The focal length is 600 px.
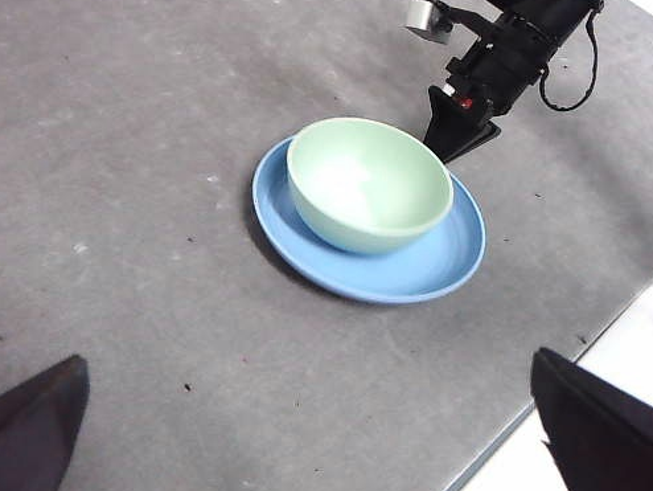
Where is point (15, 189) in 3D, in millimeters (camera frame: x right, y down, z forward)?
(-239, -43, 457)

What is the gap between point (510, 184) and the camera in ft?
1.975

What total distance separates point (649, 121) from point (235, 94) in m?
0.502

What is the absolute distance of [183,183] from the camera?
19.71 inches

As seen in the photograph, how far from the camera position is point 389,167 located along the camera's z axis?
0.548 metres

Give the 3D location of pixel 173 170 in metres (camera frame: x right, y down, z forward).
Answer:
(-0.130, -0.064, 0.507)

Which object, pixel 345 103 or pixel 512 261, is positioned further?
pixel 345 103

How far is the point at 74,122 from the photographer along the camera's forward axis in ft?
1.684

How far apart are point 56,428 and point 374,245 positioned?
373 millimetres

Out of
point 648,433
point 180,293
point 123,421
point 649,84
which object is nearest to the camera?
point 648,433

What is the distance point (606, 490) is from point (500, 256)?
457mm

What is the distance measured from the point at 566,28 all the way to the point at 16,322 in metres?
0.458

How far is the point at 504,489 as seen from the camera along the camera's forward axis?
0.415 m

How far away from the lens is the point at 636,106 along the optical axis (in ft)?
2.455

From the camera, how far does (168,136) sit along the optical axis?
0.529 metres

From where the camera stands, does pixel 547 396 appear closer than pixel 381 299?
Yes

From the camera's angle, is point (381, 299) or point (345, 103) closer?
point (381, 299)

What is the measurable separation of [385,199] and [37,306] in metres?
0.294

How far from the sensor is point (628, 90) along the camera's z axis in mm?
765

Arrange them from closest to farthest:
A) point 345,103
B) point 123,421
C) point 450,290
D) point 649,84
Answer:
point 123,421 → point 450,290 → point 345,103 → point 649,84

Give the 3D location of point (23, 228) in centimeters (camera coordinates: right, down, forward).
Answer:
(-22.3, -1.3, 43.9)

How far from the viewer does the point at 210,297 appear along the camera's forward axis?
0.442 meters

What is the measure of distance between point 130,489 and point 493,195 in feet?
1.344
